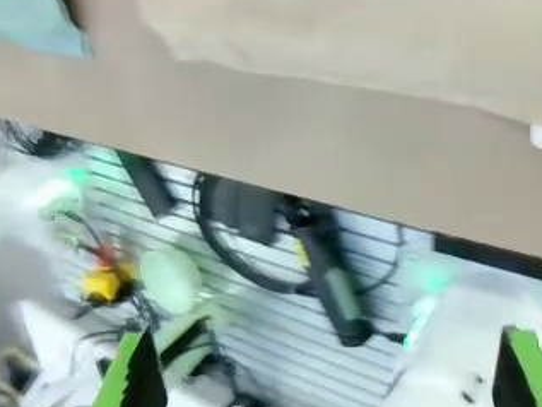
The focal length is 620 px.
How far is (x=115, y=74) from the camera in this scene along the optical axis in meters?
0.663

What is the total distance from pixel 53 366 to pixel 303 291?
2.701 feet

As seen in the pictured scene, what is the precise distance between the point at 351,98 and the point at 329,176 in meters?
0.083

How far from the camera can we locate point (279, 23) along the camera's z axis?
0.495 metres

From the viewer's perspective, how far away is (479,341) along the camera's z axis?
1.955 feet

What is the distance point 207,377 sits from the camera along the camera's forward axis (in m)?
1.090

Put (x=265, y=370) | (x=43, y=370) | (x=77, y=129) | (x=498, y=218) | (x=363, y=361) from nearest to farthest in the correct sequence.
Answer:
1. (x=498, y=218)
2. (x=77, y=129)
3. (x=363, y=361)
4. (x=265, y=370)
5. (x=43, y=370)

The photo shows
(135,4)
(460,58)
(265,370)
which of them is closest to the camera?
(460,58)

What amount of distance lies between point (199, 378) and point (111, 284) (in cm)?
23.5

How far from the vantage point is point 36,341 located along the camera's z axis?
1.390 m

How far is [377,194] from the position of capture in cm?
53.5

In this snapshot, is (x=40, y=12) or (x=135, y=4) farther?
(x=40, y=12)

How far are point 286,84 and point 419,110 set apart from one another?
0.126 metres

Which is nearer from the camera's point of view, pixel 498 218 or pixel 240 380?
pixel 498 218

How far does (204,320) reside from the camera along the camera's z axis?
2.978 ft

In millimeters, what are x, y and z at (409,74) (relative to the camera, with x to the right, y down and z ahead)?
(106, -100, 462)

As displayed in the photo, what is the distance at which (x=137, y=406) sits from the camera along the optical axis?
120 millimetres

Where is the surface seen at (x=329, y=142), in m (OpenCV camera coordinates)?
(0.051, -0.053, 0.541)

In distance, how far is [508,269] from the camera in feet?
2.102

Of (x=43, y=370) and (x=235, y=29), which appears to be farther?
(x=43, y=370)

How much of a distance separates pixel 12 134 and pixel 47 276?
2147 millimetres

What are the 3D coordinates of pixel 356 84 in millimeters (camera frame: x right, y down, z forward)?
(69, -97, 497)

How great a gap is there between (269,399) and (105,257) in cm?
37.6
